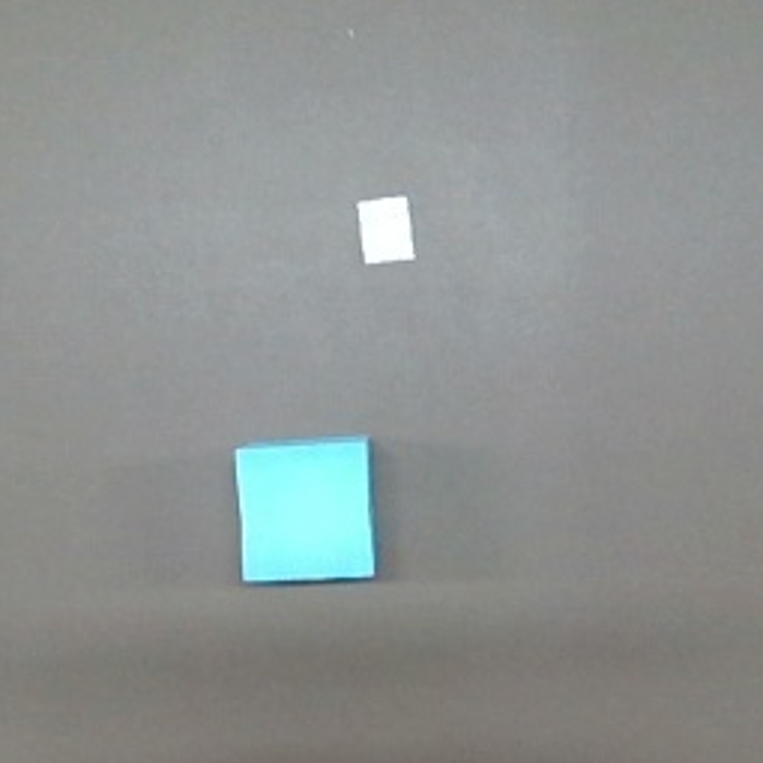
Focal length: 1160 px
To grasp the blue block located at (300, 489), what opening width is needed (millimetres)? 61
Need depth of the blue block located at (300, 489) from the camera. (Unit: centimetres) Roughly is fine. 54
